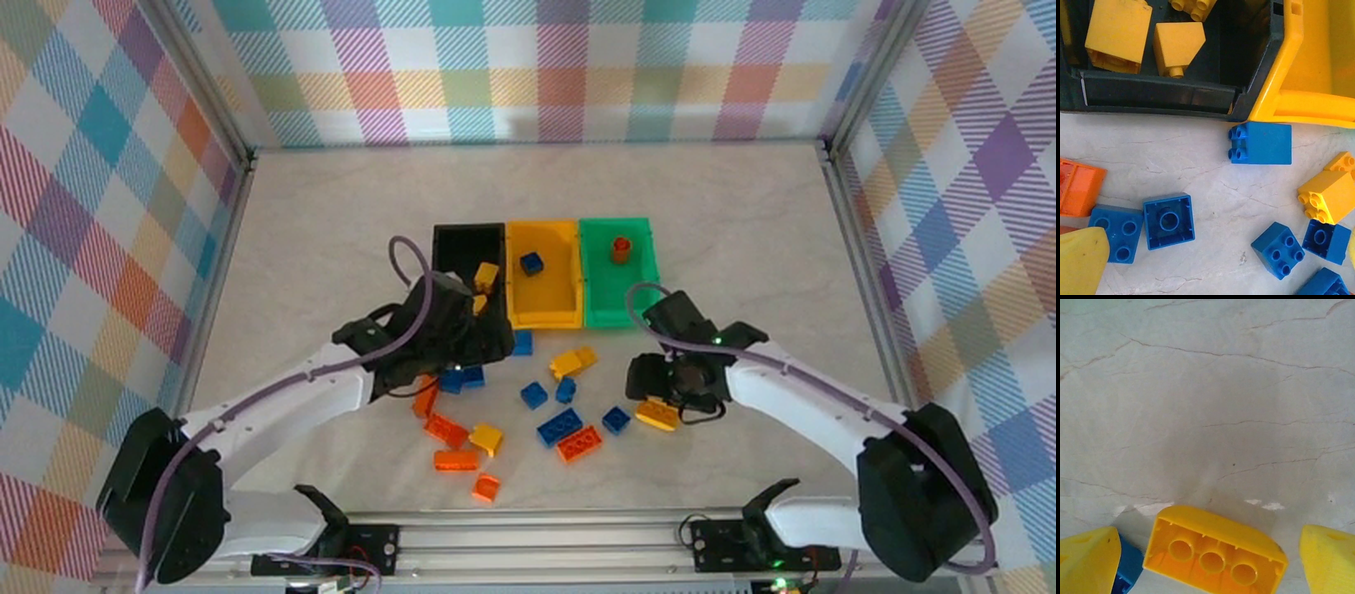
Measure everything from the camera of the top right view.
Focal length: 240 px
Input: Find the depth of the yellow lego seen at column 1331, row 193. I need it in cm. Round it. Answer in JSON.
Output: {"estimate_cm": 20}
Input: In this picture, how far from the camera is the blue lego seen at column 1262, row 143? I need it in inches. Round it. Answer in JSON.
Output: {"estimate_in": 7}
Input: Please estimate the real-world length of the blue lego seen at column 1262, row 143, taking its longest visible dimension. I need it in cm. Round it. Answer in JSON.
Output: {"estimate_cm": 5}
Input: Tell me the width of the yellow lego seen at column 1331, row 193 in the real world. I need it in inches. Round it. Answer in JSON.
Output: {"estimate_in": 2}
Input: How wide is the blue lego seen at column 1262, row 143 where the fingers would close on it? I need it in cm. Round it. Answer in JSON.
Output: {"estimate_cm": 3}
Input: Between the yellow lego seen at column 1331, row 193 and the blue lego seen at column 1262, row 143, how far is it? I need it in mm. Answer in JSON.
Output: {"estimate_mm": 79}
